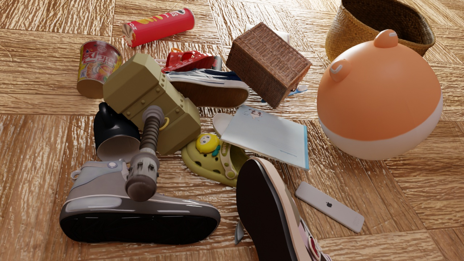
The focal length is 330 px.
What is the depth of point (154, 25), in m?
0.963
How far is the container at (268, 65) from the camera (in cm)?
87.0
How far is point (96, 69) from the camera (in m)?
0.734
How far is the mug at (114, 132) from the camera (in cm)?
65.1
